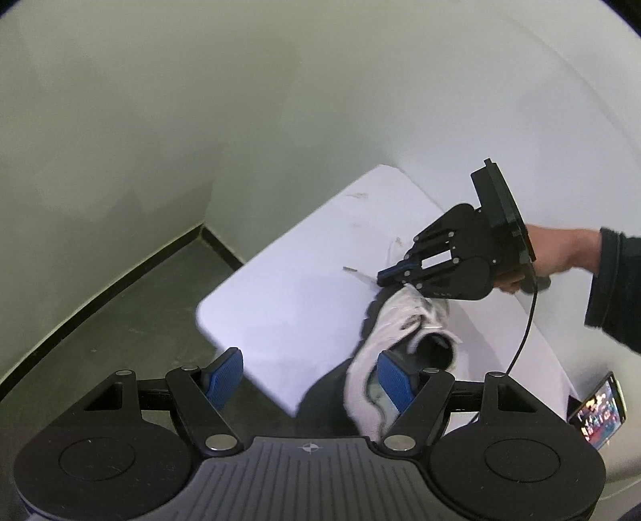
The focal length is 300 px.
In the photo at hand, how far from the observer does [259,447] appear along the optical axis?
5.7 cm

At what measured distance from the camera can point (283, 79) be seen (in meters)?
0.579

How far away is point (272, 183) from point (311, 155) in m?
0.167

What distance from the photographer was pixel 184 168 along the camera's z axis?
2.439 ft

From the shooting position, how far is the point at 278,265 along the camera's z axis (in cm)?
34.5

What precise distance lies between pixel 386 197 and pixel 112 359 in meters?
0.951

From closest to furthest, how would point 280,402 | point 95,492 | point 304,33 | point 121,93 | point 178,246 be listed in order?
point 95,492, point 280,402, point 121,93, point 304,33, point 178,246

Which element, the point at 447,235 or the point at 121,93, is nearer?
the point at 447,235

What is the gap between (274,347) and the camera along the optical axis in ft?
0.978

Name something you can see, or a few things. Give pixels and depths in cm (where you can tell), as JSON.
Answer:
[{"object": "white rounded tabletop", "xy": [288, 289], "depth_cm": 33.7}, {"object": "worn white mesh trainer", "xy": [401, 345]}]

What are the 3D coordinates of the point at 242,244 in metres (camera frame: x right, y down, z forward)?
(-0.250, -0.131, 1.035)

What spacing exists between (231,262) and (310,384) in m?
0.933

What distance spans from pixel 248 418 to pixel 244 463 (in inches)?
38.13

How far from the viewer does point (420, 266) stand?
29.9 centimetres

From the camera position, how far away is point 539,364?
511 mm

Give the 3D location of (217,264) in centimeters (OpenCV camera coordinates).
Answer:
(-38.3, -6.7, 115.3)

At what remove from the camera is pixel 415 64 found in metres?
0.423

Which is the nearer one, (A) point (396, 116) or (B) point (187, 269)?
(A) point (396, 116)
